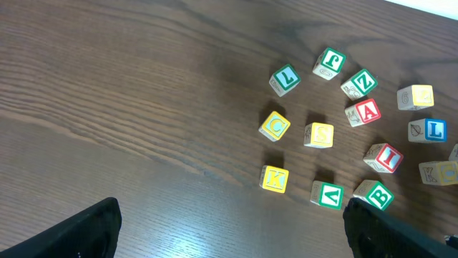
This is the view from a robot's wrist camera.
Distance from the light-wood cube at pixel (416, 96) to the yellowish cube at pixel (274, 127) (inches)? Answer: 8.2 inches
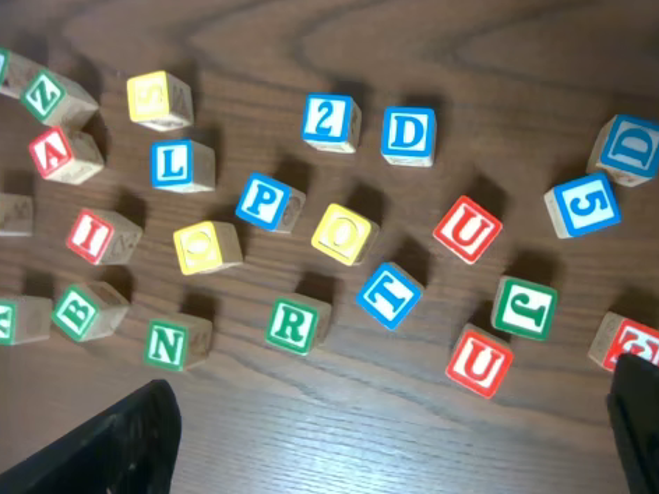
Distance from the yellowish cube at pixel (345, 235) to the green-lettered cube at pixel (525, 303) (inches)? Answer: 4.5 inches
